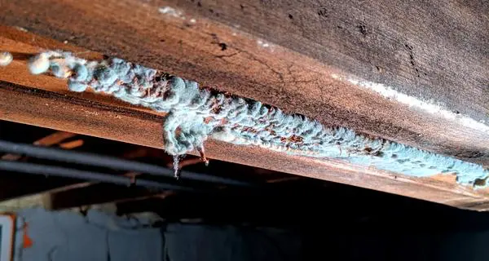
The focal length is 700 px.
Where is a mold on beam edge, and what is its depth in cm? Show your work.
Pixel: (243, 119)
Edge pixels: (28, 64), (484, 184)
Size in the image = √((484 − 28)² + (184 − 64)²) = 472 px
Physical size ≈ 38.0 cm
Distance from the camera = focal length × physical size ÷ size in the image = 700 × 38.0 ÷ 472 = 56.4 cm
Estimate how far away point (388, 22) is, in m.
0.534
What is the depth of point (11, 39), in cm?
44.4
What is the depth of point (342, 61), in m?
0.499
